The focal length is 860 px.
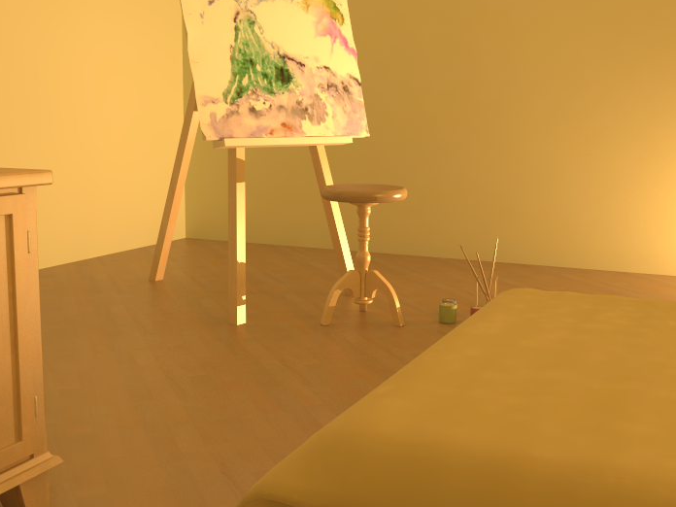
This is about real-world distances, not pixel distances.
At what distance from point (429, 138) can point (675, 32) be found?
4.78 ft

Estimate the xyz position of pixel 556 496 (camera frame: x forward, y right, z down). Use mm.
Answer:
(1006, 255, 284)

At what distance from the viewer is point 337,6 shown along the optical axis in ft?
13.3

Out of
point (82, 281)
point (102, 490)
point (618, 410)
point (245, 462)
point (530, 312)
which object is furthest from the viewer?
point (82, 281)

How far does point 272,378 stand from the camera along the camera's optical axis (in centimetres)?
277

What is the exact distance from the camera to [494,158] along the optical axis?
4.92 m

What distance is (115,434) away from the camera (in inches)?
90.1

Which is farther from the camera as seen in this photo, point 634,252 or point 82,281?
point 634,252

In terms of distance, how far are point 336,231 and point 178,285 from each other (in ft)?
2.84

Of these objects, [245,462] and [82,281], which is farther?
[82,281]

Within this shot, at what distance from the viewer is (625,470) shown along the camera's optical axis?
102 centimetres

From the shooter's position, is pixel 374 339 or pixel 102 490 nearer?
pixel 102 490

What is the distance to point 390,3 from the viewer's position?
5.04 metres

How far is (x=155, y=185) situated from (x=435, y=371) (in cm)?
439

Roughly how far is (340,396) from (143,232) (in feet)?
10.4

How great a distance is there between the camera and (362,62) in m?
5.17

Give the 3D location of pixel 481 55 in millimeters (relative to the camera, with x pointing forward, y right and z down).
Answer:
(4864, 817, -1127)

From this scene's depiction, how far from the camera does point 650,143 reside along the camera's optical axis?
14.9ft

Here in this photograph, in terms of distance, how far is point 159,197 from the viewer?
5.59 meters

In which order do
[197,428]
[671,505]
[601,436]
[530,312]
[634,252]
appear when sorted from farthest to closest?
1. [634,252]
2. [197,428]
3. [530,312]
4. [601,436]
5. [671,505]

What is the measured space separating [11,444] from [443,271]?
10.5ft

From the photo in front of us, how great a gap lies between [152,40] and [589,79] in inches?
105

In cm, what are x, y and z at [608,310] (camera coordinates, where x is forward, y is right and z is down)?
(184, 58, 12)
